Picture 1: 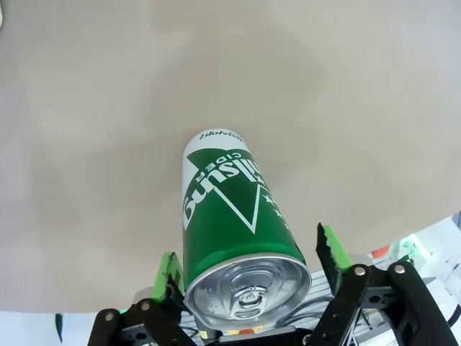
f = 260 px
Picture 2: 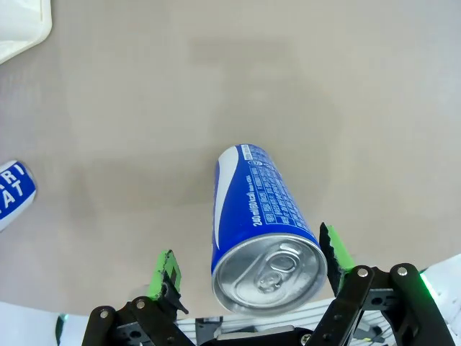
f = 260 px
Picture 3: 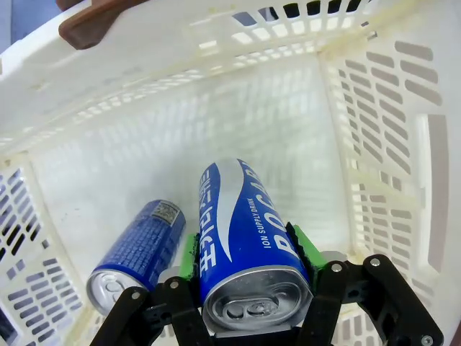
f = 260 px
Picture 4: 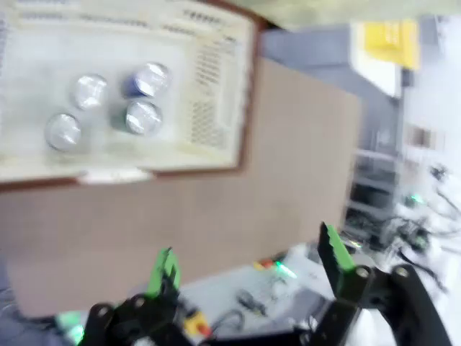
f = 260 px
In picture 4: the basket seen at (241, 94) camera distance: 14.8 inches.
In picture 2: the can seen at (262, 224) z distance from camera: 4.1 inches.
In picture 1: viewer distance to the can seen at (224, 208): 4.3 inches.
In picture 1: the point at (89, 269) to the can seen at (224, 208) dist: 9.1 inches.
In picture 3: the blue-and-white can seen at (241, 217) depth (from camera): 5.3 inches.
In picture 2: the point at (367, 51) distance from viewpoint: 7.5 inches.
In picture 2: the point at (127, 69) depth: 7.3 inches.
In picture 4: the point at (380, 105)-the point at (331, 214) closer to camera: The point at (331, 214).
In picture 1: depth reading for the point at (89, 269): 9.9 inches.
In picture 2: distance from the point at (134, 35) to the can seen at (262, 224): 7.1 inches.
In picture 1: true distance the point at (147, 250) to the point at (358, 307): 8.6 inches.
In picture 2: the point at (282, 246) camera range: 3.9 inches.
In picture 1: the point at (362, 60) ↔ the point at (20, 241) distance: 15.4 inches.
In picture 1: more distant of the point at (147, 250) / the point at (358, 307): The point at (147, 250).
